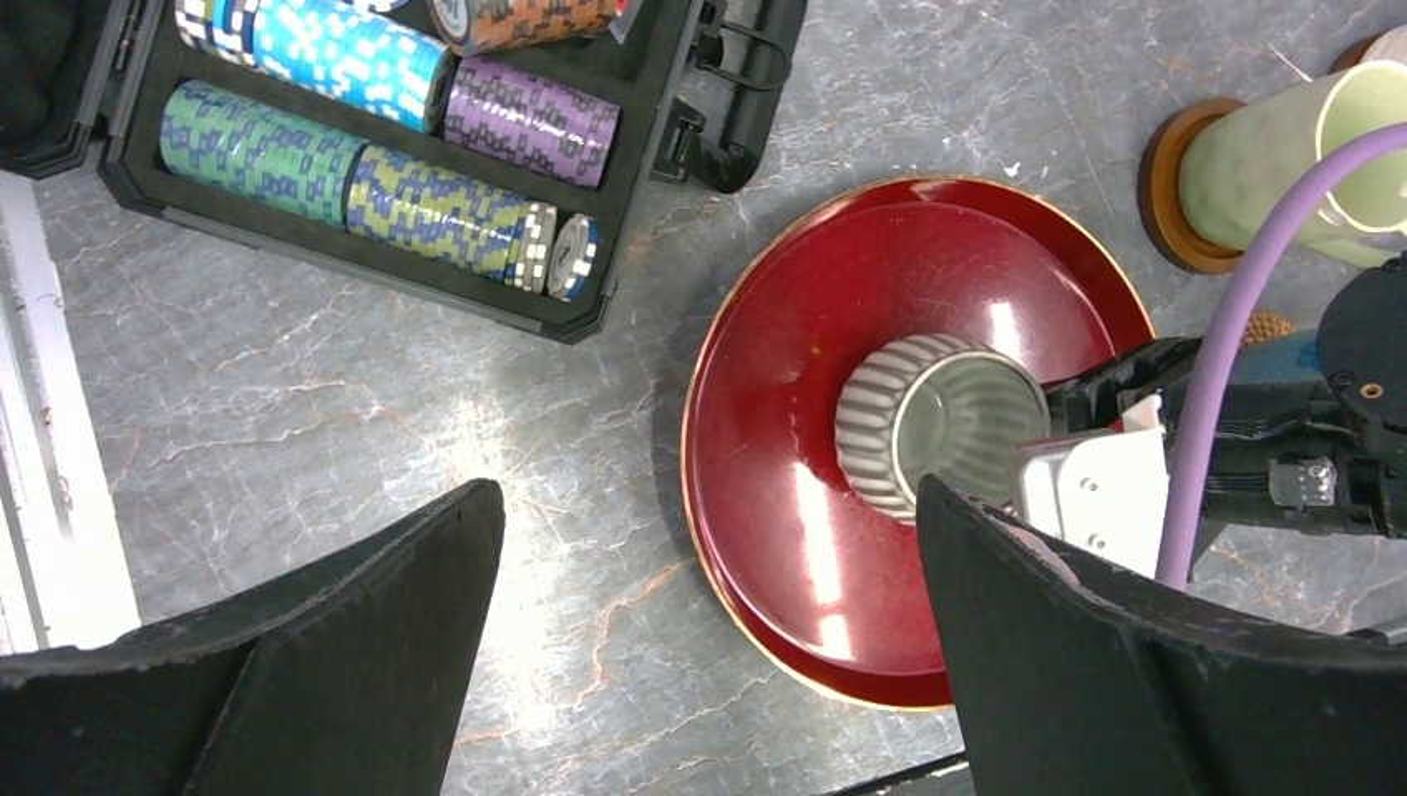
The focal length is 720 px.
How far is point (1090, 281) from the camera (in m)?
0.431
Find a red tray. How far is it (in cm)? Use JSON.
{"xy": [939, 252], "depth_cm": 41.8}
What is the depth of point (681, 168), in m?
0.339
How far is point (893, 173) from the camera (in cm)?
41.2
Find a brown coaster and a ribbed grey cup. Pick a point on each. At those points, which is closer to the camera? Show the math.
Brown coaster: pixel (1203, 257), depth ≈ 44.9 cm
Ribbed grey cup: pixel (939, 410), depth ≈ 37.4 cm
Comparison: 37.4 < 44.9
Closer: ribbed grey cup
